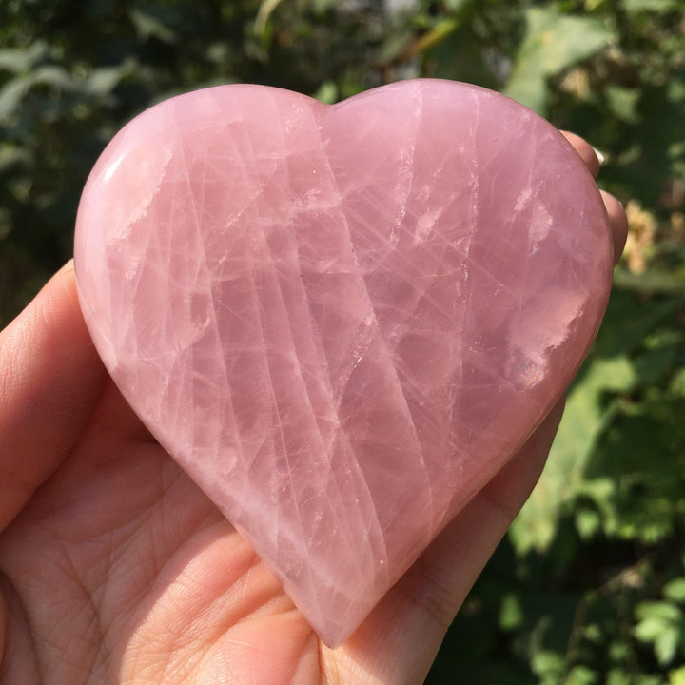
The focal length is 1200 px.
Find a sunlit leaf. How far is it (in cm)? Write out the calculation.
Pixel: (552, 51)
Edges: (510, 96), (584, 16)
Apparent span = √((584 − 510)² + (96 − 16)²) = 109 px
True span ≈ 5.0 cm
Distance from the camera = focal length × true span ÷ apparent span = 1200 × 5.0 ÷ 109 = 55.0 cm
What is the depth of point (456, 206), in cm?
45.3
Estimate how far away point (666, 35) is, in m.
0.702
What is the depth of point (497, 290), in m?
0.453
